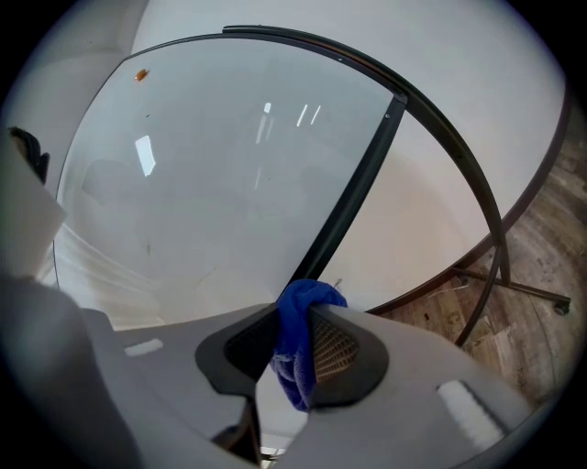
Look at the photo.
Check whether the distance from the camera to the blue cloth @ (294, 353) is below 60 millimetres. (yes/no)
No
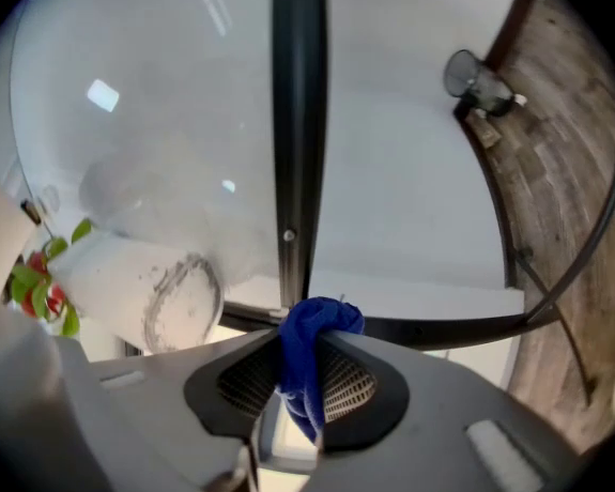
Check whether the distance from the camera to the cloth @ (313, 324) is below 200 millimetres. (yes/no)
Yes
